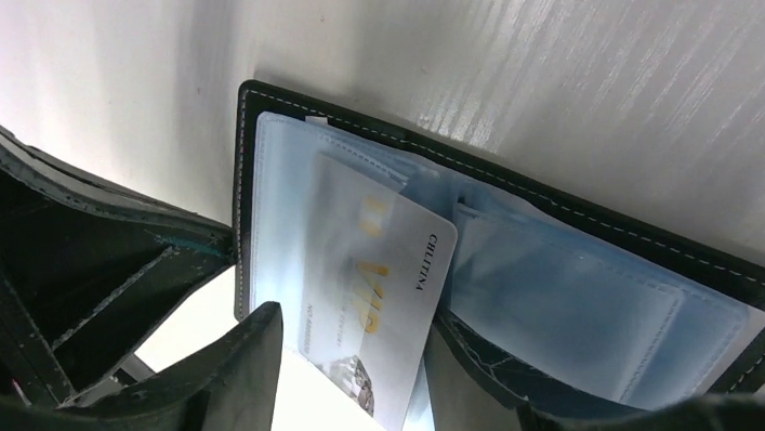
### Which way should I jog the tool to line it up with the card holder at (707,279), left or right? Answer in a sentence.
In this image, the card holder at (707,279) sits on the gripper's right.

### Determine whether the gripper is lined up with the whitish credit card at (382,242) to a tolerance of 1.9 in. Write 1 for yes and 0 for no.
1

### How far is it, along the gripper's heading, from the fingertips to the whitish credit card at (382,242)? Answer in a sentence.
The fingertips would draw level with the whitish credit card at (382,242) after a forward move of 0.009 m.

